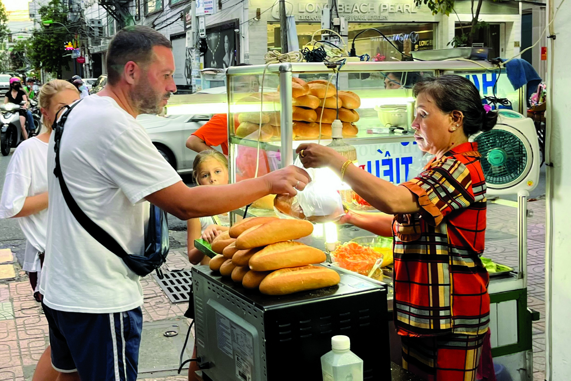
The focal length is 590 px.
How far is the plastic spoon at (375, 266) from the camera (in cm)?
328.1
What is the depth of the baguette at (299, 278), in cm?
210.5
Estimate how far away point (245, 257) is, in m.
2.246
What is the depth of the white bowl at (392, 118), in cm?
362.9
